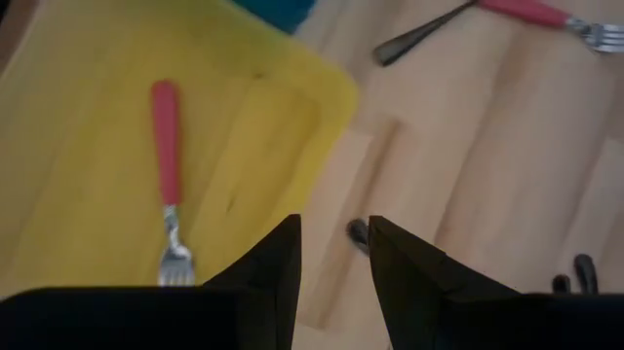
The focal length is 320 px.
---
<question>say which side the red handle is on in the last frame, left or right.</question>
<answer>left</answer>
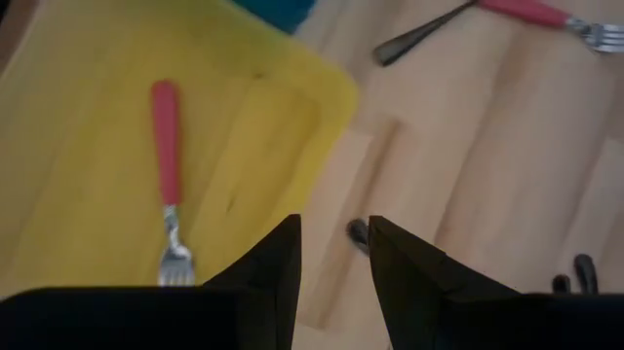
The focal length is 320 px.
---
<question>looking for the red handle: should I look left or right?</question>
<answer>left</answer>
